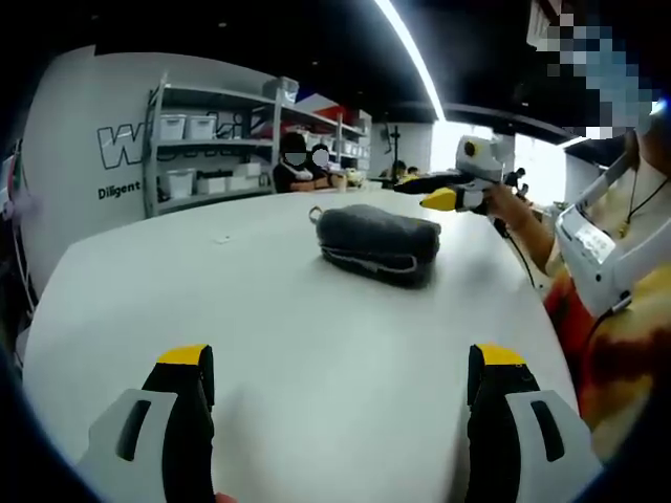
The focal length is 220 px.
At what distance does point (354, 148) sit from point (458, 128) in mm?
3284

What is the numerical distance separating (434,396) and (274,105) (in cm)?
300.9

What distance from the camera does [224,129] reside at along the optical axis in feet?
7.687

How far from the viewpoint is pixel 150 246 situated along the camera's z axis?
0.369 metres

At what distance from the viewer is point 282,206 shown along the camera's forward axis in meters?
0.851

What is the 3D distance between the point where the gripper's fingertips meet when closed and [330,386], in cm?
4.6

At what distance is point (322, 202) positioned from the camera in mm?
960

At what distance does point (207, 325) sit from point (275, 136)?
268.0 cm

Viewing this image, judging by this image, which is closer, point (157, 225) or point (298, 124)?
point (157, 225)

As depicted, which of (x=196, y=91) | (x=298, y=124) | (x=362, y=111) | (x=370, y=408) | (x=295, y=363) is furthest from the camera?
(x=362, y=111)

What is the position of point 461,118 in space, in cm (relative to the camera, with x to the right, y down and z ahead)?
(335.2, -362.2, 463.6)

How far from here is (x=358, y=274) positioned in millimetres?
310

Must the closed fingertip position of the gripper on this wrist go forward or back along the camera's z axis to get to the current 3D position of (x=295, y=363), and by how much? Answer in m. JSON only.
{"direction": "forward", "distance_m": 0.030}

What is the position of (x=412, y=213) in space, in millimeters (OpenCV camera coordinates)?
(281, -146, 820)

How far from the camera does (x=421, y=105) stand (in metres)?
4.213

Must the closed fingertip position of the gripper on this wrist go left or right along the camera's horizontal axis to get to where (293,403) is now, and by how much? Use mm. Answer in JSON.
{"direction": "left", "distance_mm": 28}

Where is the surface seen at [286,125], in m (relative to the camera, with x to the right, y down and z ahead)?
(-0.885, -2.105, 3.231)

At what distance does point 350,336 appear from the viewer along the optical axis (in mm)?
188

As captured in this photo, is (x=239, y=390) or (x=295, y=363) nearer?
(x=239, y=390)

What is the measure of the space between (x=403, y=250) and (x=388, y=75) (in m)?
4.304

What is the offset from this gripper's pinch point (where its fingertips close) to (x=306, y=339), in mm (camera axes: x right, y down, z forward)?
(-26, 27, 59)

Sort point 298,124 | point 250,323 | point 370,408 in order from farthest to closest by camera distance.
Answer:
point 298,124 → point 250,323 → point 370,408

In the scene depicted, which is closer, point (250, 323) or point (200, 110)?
point (250, 323)

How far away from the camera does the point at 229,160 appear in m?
2.558

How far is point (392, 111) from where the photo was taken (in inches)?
199.11

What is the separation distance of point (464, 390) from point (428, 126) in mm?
6672

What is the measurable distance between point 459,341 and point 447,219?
27.17 inches
